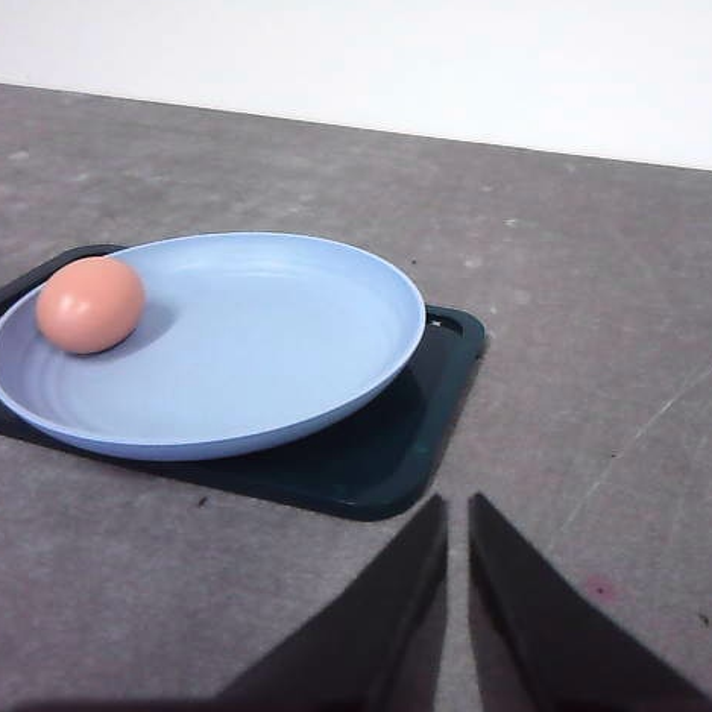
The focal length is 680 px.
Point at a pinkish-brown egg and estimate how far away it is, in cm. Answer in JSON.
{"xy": [91, 302], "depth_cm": 32.5}
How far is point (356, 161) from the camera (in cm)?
63.8
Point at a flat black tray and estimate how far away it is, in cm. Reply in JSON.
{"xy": [366, 457], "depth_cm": 29.7}
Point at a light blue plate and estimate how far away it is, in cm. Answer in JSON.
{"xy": [260, 351], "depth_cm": 35.3}
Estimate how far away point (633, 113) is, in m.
0.676
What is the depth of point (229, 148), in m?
0.643
